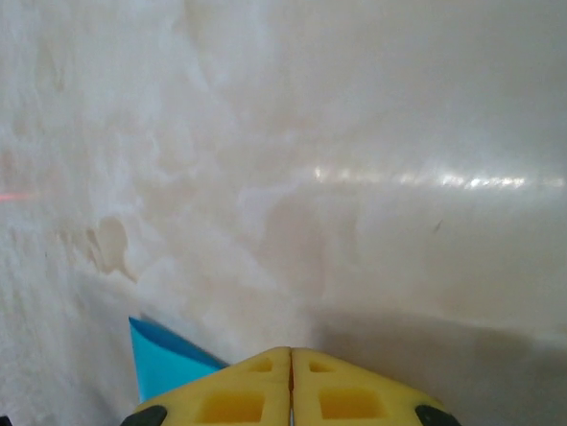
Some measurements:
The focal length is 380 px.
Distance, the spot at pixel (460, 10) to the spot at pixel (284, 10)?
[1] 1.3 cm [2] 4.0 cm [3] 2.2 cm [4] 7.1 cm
2
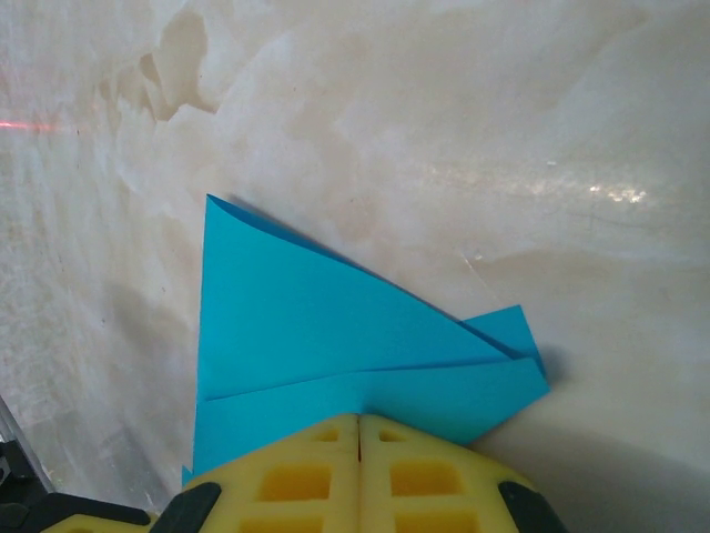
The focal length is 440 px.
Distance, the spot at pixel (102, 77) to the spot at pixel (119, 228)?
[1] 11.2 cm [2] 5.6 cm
2
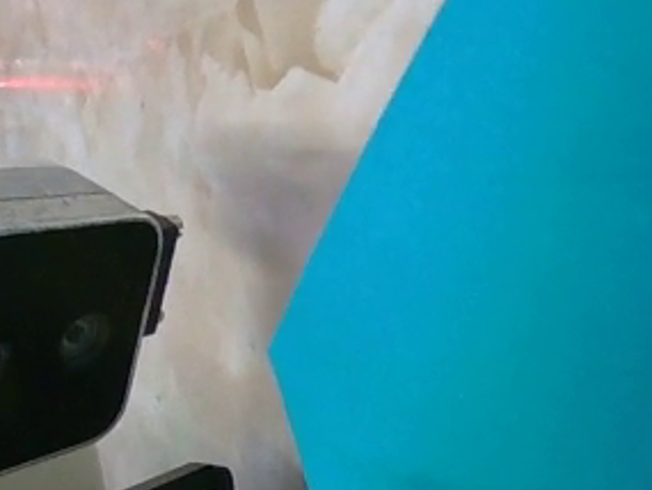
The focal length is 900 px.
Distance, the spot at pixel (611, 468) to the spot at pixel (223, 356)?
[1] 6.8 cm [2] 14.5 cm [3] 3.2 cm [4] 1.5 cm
2
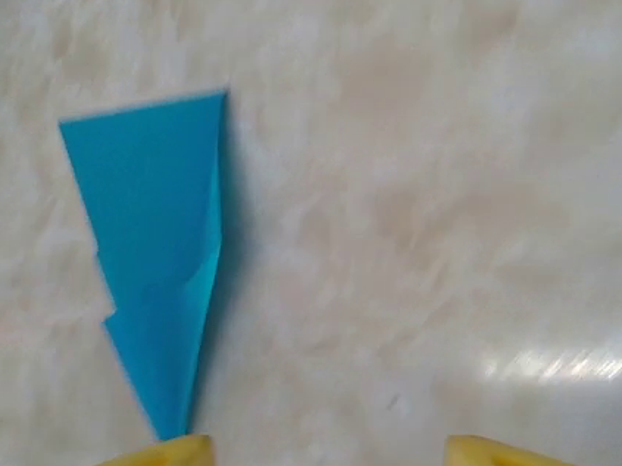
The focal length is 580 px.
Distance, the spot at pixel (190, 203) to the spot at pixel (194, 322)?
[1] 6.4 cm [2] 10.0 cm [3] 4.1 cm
1
